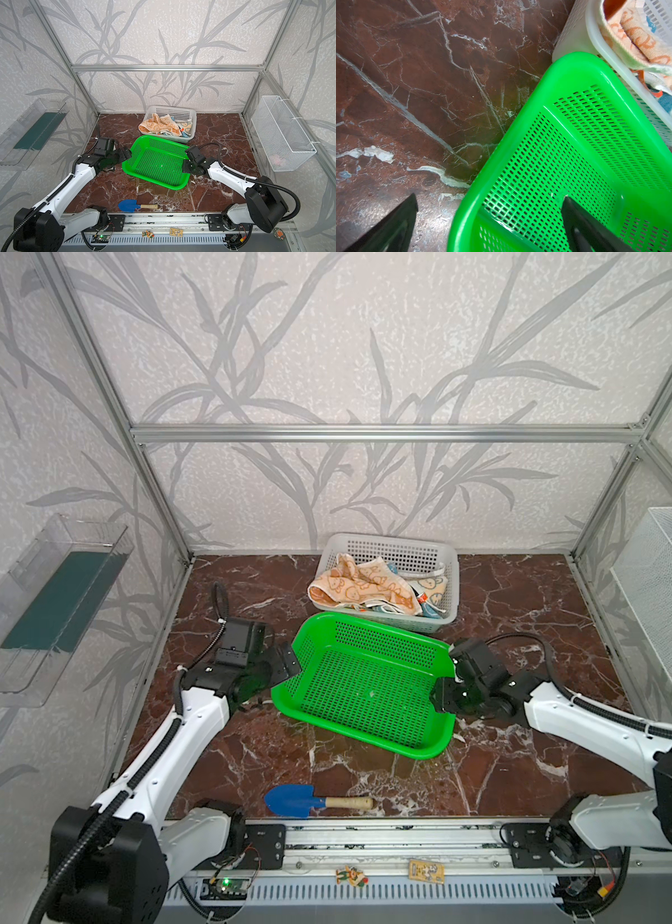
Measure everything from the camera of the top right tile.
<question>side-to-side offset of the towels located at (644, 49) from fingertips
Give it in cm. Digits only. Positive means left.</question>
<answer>-28.0</answer>
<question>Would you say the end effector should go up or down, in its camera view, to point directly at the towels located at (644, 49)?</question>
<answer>up</answer>
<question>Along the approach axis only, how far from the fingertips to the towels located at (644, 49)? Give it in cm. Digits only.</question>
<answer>22.5</answer>
